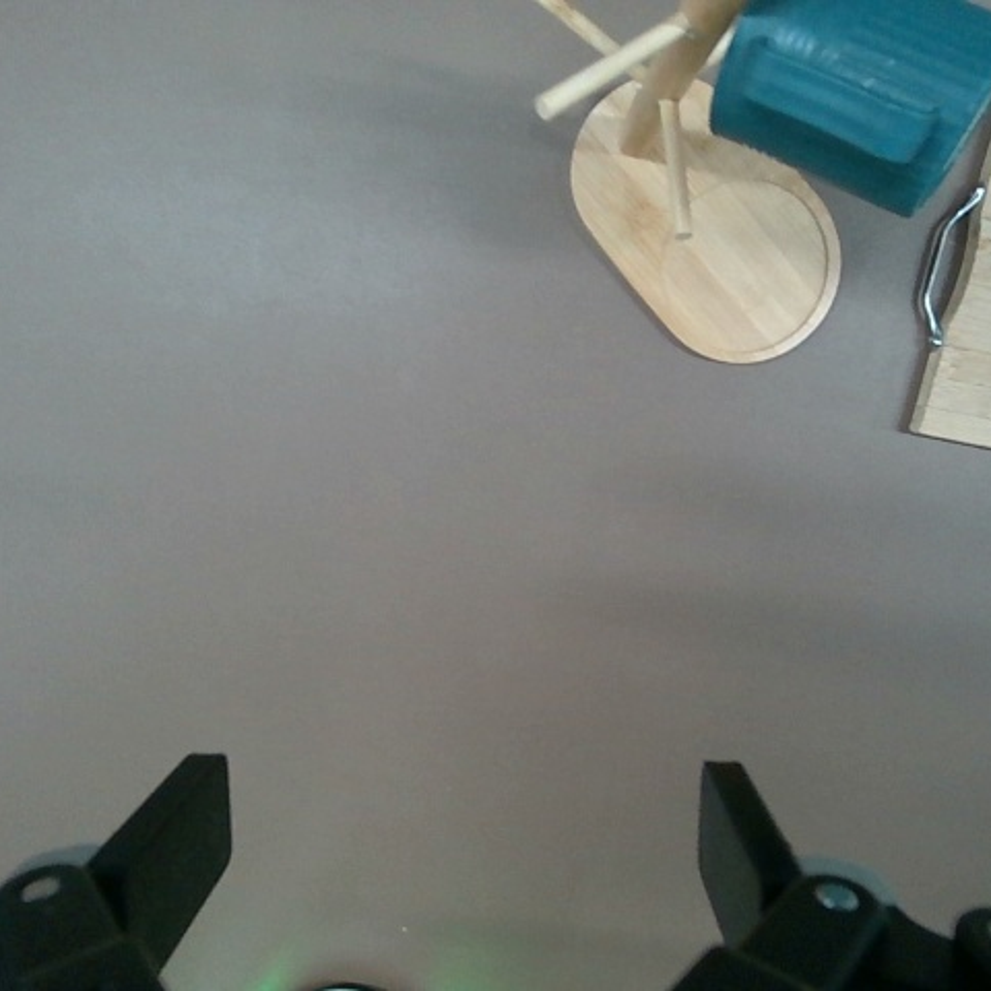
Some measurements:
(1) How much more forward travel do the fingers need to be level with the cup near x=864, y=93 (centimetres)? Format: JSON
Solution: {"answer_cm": 14.0}
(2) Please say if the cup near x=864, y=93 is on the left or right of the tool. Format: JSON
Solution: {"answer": "right"}
